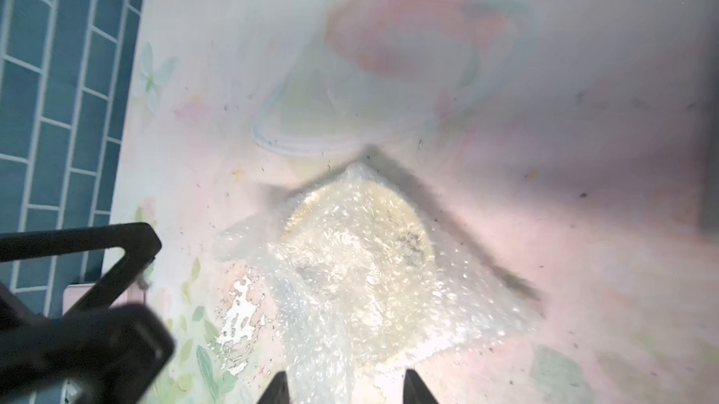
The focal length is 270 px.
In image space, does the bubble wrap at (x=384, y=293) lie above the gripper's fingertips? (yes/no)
yes

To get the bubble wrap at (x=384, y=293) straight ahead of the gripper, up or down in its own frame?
down

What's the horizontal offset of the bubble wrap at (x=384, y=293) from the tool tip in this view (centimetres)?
right 3.7

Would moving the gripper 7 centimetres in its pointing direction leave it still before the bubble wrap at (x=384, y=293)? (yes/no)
yes

